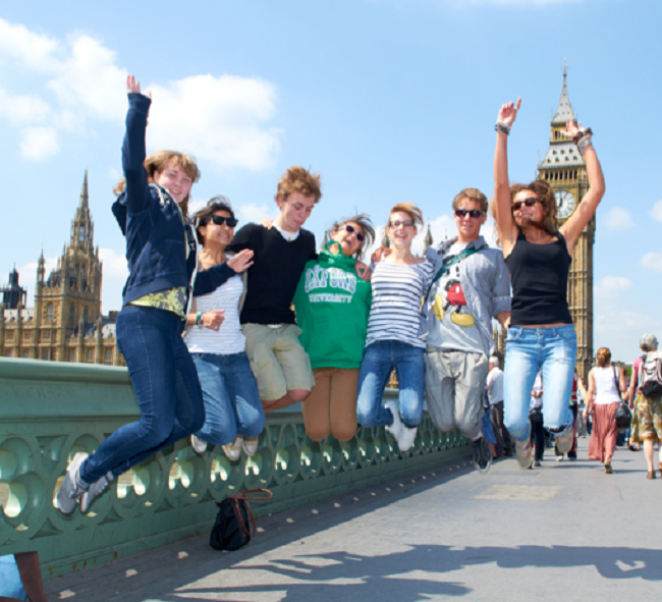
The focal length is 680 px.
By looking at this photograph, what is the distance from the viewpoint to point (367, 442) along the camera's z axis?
9297 millimetres

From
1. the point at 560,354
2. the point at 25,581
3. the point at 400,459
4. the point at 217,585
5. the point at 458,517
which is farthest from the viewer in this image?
the point at 400,459

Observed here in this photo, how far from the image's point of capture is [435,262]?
5398mm

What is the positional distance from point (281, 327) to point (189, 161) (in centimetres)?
149

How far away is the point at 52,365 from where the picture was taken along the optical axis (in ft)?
13.6

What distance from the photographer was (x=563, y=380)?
15.5 ft

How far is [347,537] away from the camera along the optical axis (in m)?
5.41

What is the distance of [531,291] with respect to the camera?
490cm

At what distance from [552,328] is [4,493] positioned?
8276mm

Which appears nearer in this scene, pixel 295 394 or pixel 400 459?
pixel 295 394

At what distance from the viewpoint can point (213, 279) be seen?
465 cm

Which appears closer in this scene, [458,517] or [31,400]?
[31,400]

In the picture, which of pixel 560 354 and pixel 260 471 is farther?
pixel 260 471

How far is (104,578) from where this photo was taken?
4.04 meters

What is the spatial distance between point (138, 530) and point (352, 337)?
2.08m

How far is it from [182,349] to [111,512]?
136cm

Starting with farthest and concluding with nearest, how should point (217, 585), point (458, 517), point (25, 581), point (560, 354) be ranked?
point (458, 517)
point (560, 354)
point (217, 585)
point (25, 581)

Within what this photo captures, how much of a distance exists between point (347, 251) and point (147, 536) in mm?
2614

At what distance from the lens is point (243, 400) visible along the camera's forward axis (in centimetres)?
480

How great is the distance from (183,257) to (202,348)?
104 cm

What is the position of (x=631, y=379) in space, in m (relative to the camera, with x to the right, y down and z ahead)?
(4.93, 1.28, 11.18)

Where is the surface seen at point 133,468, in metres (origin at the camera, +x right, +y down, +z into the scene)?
(-1.40, 1.19, 4.86)

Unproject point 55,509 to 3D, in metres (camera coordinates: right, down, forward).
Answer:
(-1.62, 1.23, 4.02)
